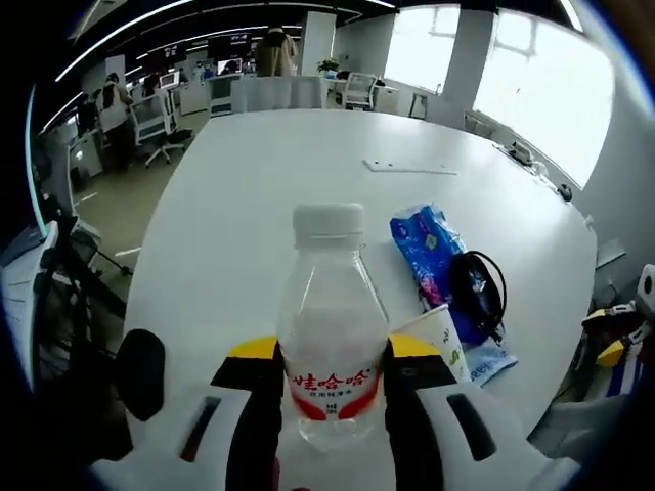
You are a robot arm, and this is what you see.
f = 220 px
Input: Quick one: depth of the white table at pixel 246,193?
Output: about 0.34 m
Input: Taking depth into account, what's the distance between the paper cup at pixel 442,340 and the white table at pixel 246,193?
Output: about 0.35 m
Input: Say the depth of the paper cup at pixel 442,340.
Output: about 0.15 m
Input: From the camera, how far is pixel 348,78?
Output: about 2.45 m
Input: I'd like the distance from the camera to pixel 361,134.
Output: about 0.62 m
